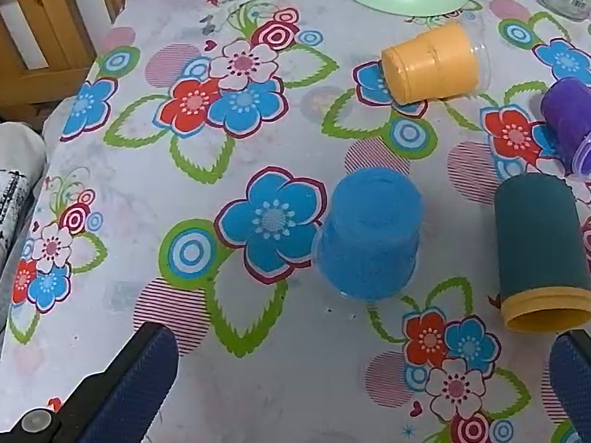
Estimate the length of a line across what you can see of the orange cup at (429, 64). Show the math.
Real size ≈ 6.2 cm
Edge pixels: (417, 34), (443, 99)
Size in the image = √((443 - 417)² + (99 - 34)²) = 70 px
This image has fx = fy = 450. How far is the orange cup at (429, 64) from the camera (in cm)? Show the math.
Distance = focal length · real size / size in the image = 450 · 6.2 / 70 = 39.9 cm
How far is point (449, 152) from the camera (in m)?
0.382
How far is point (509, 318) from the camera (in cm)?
27.4
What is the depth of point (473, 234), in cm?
34.2
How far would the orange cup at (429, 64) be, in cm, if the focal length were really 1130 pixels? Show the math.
Distance = focal length · real size / size in the image = 1130 · 6.2 / 70 = 100.1 cm
